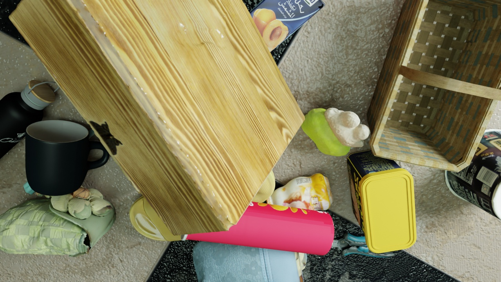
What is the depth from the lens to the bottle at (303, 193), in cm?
60.6
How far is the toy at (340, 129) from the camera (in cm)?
55.0
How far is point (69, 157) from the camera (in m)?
0.526
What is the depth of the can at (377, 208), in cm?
58.2
